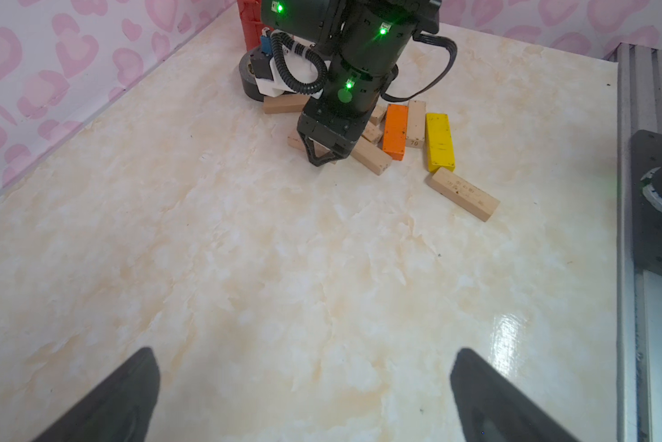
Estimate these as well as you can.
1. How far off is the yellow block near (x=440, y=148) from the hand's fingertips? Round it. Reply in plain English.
The Euclidean distance from the gripper fingertips to the yellow block near (x=440, y=148) is 14 in.
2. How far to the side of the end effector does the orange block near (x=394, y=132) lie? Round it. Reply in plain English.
The side offset from the fingertips to the orange block near (x=394, y=132) works out to 5 in to the right.
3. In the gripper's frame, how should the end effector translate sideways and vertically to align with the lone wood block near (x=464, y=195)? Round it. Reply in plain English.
The in-plane displacement from the gripper axis to the lone wood block near (x=464, y=195) amounts to 7 in to the right and 3 in down.
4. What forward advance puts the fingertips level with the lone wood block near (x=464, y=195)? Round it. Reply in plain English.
The forward distance from the fingertips along the tool axis to the lone wood block near (x=464, y=195) is 10 in.
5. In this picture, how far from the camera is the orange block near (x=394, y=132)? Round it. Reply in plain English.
The z-distance from the camera to the orange block near (x=394, y=132) is 16 in.
